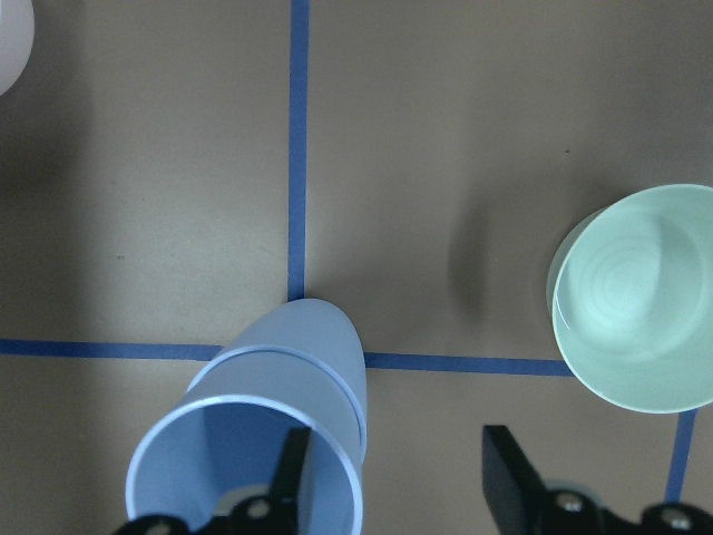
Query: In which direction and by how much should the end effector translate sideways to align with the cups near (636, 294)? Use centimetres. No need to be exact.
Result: 15 centimetres right
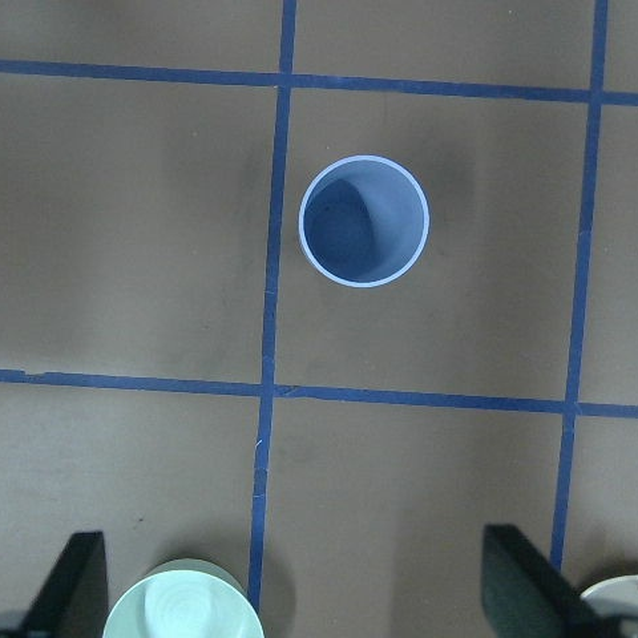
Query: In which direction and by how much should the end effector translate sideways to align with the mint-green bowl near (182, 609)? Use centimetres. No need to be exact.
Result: 6 centimetres left
